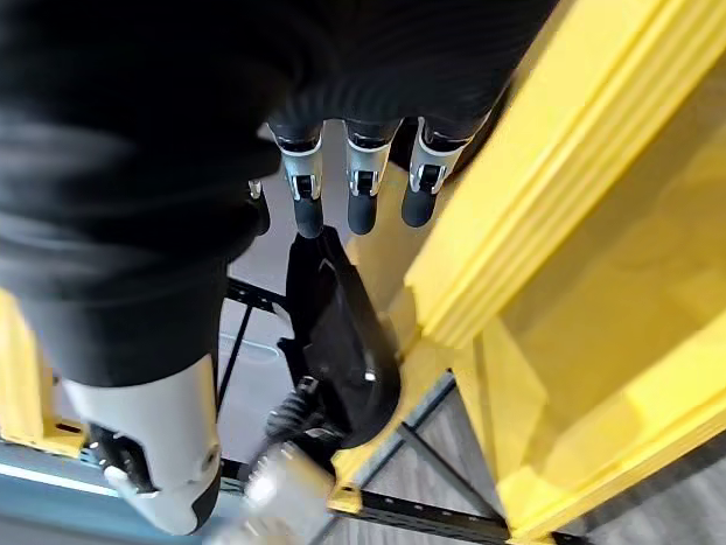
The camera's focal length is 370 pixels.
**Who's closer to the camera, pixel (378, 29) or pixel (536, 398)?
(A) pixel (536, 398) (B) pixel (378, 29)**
(B) pixel (378, 29)

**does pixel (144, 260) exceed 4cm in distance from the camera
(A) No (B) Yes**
(B) Yes

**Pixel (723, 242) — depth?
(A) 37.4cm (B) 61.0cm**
(A) 37.4cm

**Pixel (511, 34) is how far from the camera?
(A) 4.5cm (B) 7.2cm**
(B) 7.2cm

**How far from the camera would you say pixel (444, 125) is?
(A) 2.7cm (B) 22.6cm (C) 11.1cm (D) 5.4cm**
(C) 11.1cm

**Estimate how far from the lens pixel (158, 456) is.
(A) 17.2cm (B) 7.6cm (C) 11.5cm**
(C) 11.5cm

